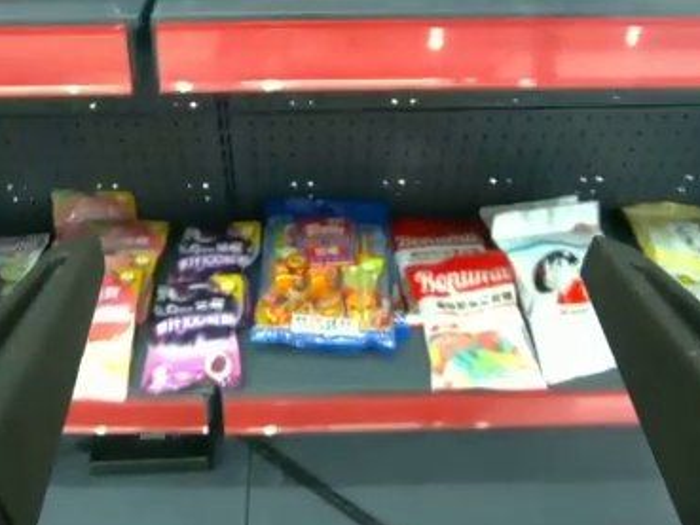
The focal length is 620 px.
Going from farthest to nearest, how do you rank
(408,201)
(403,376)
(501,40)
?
(408,201), (403,376), (501,40)

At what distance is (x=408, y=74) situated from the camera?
0.379m

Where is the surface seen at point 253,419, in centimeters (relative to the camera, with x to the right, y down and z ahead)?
(-10.2, 16.6, 64.2)

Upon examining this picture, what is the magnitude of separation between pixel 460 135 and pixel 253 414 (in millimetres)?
413

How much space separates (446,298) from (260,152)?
0.286m

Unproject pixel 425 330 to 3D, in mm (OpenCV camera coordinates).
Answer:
(82, 76, 694)

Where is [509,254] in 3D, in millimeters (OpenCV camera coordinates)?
(184, -8, 743)

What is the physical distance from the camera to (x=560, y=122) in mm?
776

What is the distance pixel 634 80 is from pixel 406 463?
752 millimetres

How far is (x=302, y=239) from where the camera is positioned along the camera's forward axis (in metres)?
0.758

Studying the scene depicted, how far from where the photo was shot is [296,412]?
64.4 cm

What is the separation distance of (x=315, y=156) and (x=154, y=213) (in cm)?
23.2

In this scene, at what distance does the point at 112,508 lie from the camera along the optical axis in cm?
91.1

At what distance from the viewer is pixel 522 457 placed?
1026mm

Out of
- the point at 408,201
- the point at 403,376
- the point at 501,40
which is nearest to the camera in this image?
the point at 501,40

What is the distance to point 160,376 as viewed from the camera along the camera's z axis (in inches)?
24.89

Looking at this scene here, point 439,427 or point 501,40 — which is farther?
point 439,427

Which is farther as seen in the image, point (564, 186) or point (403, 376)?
point (564, 186)

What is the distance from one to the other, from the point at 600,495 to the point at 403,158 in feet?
2.056

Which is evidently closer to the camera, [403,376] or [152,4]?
[152,4]

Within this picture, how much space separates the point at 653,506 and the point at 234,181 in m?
0.809

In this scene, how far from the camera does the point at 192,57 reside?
1.202 ft

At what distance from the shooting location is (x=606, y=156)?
0.816 metres
